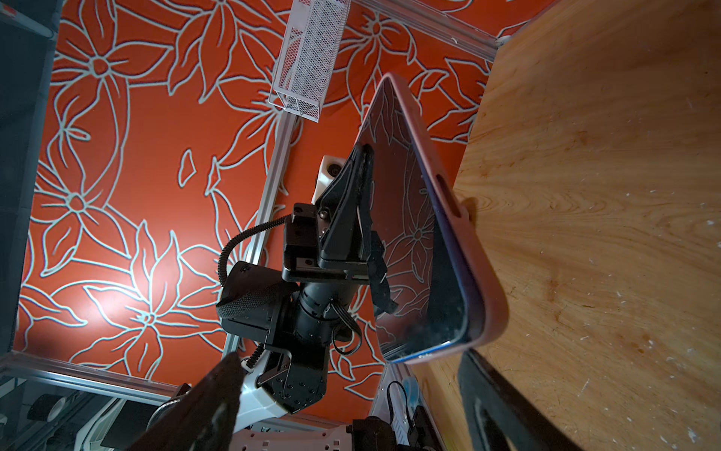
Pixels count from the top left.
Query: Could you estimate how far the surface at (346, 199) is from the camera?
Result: Somewhere near 19.2 centimeters.
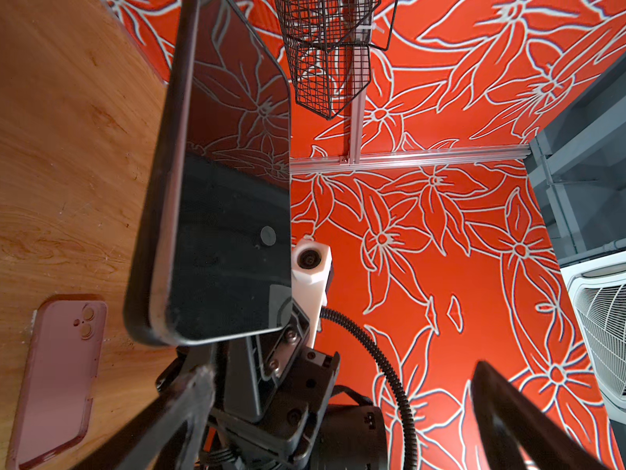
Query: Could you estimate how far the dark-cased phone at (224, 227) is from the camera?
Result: Somewhere near 9.7 centimeters.
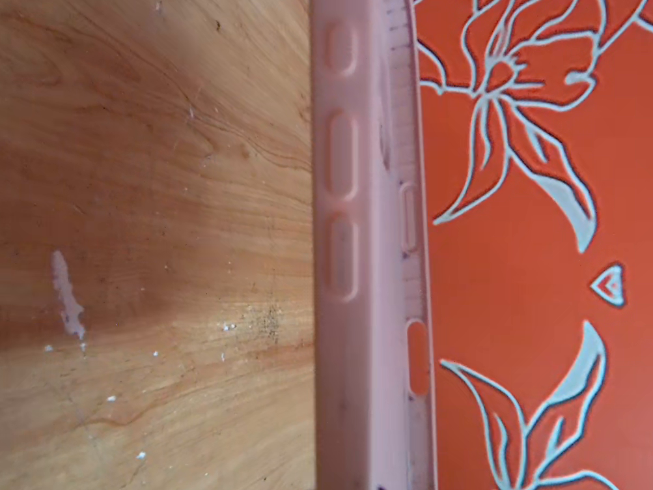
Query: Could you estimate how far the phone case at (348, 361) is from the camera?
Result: Somewhere near 6.5 centimeters.
